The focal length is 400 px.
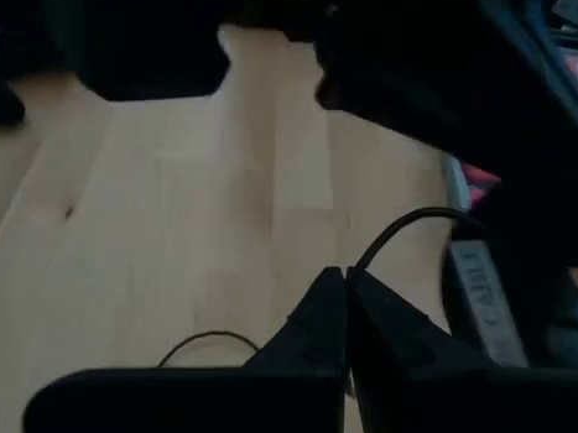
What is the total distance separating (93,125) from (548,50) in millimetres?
311

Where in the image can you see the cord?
(366, 254)

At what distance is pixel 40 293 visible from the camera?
0.784 feet

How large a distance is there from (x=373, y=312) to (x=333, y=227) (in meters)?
0.205

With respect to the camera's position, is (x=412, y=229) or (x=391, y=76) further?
(x=412, y=229)

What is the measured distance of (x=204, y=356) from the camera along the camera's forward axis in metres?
0.225

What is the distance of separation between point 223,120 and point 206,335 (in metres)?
0.178

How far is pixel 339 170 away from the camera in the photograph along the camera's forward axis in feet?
1.020

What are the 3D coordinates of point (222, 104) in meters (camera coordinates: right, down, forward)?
(-0.056, -0.095, 0.343)

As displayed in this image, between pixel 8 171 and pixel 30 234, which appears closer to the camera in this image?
pixel 30 234

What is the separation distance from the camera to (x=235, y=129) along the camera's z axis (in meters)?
0.328

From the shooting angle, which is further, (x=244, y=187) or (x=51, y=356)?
(x=244, y=187)

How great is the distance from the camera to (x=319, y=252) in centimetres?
26.8

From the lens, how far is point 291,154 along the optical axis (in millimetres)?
316

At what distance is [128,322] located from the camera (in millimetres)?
233

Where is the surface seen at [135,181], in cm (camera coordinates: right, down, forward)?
(-10.9, -2.5, 29.0)

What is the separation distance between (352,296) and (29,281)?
231 millimetres

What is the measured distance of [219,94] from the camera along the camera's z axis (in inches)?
13.76
